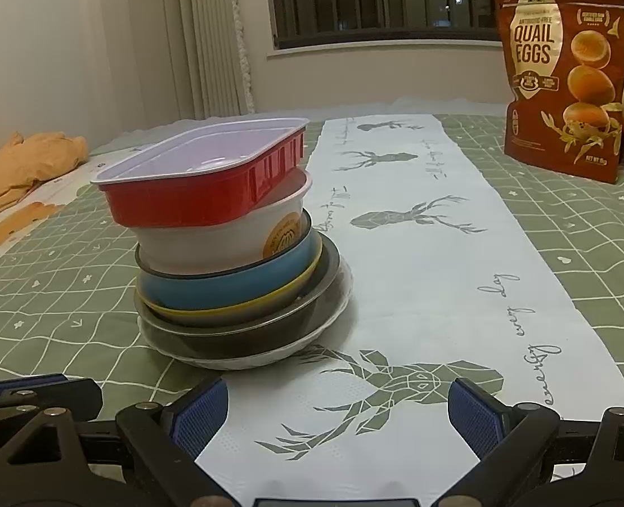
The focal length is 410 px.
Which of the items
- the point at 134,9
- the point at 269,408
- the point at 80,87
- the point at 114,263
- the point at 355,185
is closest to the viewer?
the point at 269,408

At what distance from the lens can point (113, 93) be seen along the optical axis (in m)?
1.734

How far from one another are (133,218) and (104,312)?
196 mm

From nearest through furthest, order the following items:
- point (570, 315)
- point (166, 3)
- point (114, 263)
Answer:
point (570, 315) → point (114, 263) → point (166, 3)

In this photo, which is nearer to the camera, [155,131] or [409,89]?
[155,131]

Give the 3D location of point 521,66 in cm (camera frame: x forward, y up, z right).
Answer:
(67.5, 36.5, 39.1)

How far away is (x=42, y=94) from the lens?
1.309 metres

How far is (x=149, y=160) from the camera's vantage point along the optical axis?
0.309 m

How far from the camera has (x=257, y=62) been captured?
232.5 centimetres

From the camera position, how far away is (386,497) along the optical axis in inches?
7.81

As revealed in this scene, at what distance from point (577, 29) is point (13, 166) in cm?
145.0

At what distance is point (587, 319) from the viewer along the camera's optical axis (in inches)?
11.72

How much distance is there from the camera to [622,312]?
11.64 inches

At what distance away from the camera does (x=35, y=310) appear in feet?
1.390

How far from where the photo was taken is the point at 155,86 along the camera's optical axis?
2.102 m

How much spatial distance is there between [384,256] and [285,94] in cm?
217.0

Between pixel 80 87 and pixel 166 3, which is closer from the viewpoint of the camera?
pixel 80 87

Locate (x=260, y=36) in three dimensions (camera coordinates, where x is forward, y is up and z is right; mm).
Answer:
(2257, 1296, -320)

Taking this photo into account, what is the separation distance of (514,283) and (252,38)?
93.72 inches

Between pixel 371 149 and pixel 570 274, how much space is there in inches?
21.83

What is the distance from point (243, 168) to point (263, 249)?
0.206 feet

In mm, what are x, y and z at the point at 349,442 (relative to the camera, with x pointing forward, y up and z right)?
(236, -114, 22)
